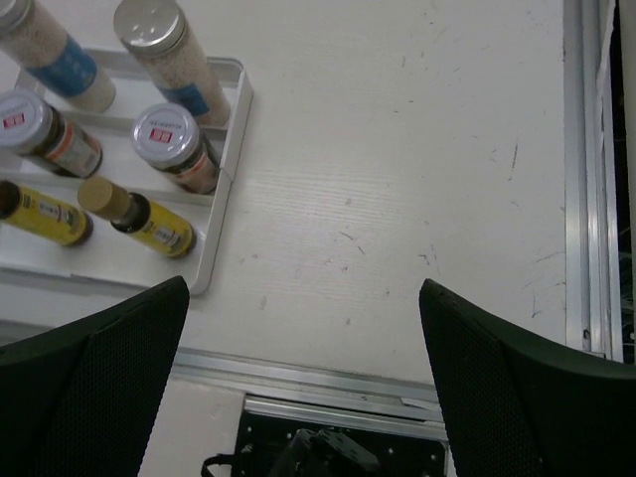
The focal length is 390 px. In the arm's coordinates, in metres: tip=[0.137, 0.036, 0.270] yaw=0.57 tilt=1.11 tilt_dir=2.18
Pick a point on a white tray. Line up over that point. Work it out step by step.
White tray: at (111, 257)
Going straight down, the gripper lands at: (327, 316)
Gap right in the picture ≈ -0.244 m
Gap up in the picture ≈ 0.062 m
Picture right, in the arm's axes = (cos(yaw), sin(yaw)) = (cos(0.57), sin(0.57)) = (0.842, 0.540)
Picture up, in the arm's axes = (-sin(yaw), cos(yaw)) = (-0.540, 0.842)
Move = gap right × picture right + gap up × picture up = -0.244 × (0.842, 0.540) + 0.062 × (-0.540, 0.842) = (-0.239, -0.080) m
Goal = tip + move = (0.137, 0.036) + (-0.239, -0.080) = (-0.102, -0.044) m
Distance to move = √((-0.239)² + (-0.080)²) = 0.252 m
Already lined up (within 0.02 m)? 0.252 ≥ 0.02, so no
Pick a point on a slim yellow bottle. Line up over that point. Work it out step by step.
Slim yellow bottle: at (135, 216)
Going straight down, the gripper lands at: (327, 316)
Gap right in the picture ≈ -0.156 m
Gap up in the picture ≈ 0.077 m
Picture right, in the arm's axes = (cos(yaw), sin(yaw)) = (cos(0.57), sin(0.57)) = (0.842, 0.540)
Picture up, in the arm's axes = (-sin(yaw), cos(yaw)) = (-0.540, 0.842)
Move = gap right × picture right + gap up × picture up = -0.156 × (0.842, 0.540) + 0.077 × (-0.540, 0.842) = (-0.173, -0.019) m
Goal = tip + move = (0.137, 0.036) + (-0.173, -0.019) = (-0.036, 0.017) m
Distance to move = √((-0.173)² + (-0.019)²) = 0.174 m
Already lined up (within 0.02 m)? 0.174 ≥ 0.02, so no
